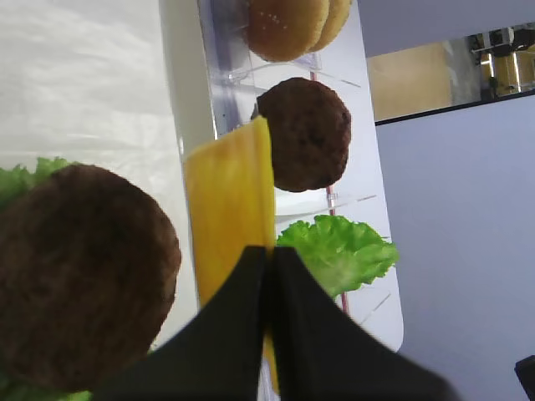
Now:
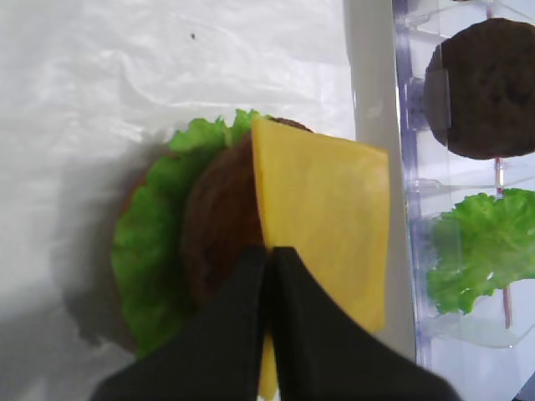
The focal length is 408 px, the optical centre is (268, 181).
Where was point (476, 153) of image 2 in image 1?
[293, 187]
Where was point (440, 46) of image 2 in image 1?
[258, 99]
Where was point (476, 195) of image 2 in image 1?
[296, 222]
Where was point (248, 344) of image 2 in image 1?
on the gripper
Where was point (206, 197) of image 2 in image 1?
out of view
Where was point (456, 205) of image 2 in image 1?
[282, 232]
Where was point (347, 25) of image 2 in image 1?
[170, 81]
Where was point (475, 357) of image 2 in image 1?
hidden
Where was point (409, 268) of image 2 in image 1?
hidden
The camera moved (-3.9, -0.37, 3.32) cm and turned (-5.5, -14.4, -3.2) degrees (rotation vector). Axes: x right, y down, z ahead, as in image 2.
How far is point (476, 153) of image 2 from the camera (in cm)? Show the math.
Same point in image 1: (293, 187)
Lens distortion: small
With the camera's turn undone = (293, 187) rotated by (5.5, 14.4, 3.2) degrees = (401, 151)
Disparity in x = 401 - 476 = -75 px
Pixels from centre = 401 - 268 = 133 px
Depth = (focal length * move right - pixels from centre * move ahead) / disparity = (408 * (-3.9) - 133 * 3.32) / (-75) = (-1591.2 - 441.56) / (-75) = -2032.76 / (-75) = 27.1 cm
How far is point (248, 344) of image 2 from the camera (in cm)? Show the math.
Same point in image 1: it moves with the camera, so can't triangulate
Estimated depth ≈ 6.8 cm
